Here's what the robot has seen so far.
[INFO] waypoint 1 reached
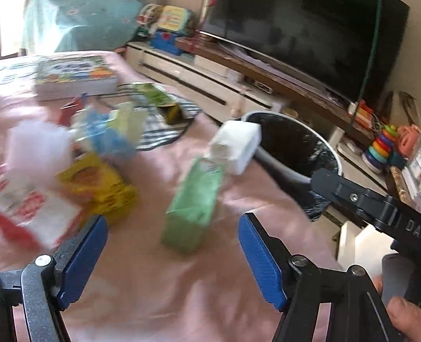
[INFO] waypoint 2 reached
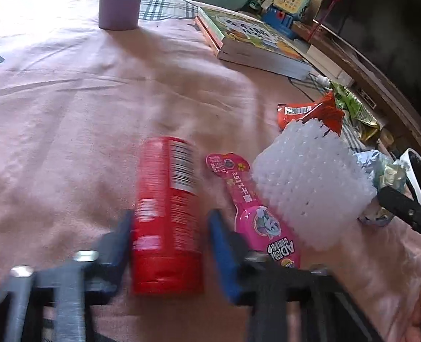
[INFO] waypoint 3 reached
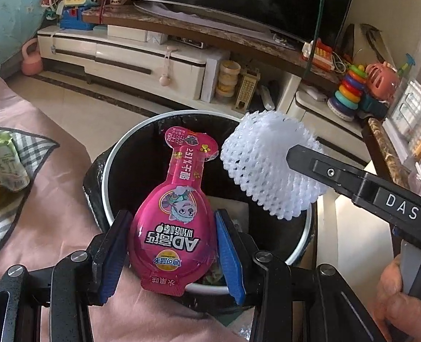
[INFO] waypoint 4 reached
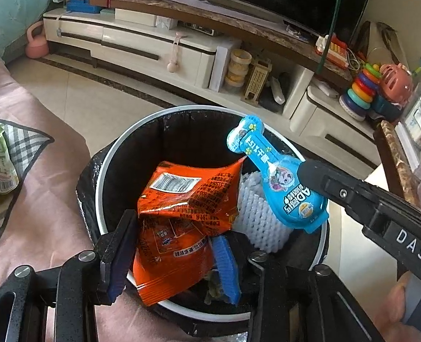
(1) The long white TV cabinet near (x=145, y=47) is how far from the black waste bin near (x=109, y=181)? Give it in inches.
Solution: They're about 36.7 inches apart.
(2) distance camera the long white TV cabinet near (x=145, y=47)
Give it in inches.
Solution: I'd say 34.4 inches.
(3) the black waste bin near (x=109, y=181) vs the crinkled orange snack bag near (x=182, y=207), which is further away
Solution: I'd go with the black waste bin.
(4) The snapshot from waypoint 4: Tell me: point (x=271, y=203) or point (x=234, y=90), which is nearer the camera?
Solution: Point (x=271, y=203) is nearer.
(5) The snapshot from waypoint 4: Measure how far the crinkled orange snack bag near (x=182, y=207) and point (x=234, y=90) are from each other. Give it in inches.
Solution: The distance is about 37.6 inches.
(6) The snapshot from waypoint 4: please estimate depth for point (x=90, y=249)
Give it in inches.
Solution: About 5.3 inches from the camera.
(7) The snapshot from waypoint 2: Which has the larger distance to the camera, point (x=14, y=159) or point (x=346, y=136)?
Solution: Point (x=346, y=136), by depth.
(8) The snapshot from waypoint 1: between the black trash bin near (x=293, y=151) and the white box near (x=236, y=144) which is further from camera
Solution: The black trash bin, it's more distant.
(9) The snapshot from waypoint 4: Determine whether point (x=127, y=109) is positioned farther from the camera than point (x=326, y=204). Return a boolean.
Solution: true
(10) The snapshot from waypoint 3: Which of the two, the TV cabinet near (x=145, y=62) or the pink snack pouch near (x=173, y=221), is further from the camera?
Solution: The TV cabinet.
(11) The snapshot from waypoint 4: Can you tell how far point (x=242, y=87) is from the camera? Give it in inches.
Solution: Approximately 38.1 inches.
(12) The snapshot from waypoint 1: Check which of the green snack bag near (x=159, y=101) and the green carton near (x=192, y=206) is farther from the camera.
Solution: I think the green snack bag.
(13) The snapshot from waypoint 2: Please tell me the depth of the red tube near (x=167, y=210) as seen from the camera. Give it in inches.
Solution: The camera is 3.9 inches from the red tube near (x=167, y=210).
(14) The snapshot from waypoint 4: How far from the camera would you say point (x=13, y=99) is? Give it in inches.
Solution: Approximately 8.0 inches.
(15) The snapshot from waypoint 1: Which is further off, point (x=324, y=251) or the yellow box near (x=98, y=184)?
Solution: Point (x=324, y=251) is deeper.
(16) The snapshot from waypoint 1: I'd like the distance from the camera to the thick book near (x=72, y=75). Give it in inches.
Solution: The thick book near (x=72, y=75) sits about 13.0 inches away.
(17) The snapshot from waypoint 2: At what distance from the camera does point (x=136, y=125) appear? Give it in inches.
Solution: Maybe 6.2 inches.
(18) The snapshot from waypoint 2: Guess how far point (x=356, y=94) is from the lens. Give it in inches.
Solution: Around 38.7 inches.
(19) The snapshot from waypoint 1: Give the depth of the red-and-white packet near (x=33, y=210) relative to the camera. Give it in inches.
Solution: It's about 5.3 inches away.
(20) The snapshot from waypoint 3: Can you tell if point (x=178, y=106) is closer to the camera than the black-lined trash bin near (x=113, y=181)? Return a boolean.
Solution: false
